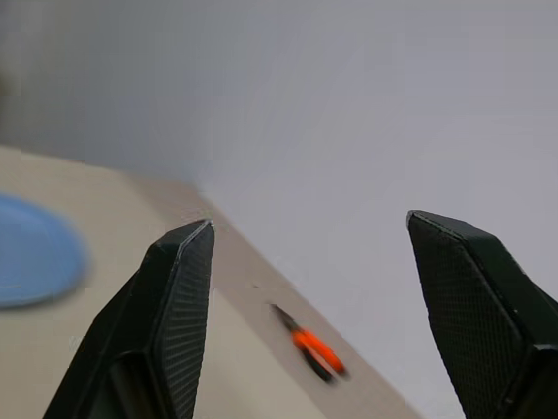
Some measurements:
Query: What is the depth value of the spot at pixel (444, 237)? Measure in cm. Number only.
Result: 8.3
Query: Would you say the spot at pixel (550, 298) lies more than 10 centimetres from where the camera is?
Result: nope
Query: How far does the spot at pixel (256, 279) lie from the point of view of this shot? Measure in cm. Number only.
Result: 72.1
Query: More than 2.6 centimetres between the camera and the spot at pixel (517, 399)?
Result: yep
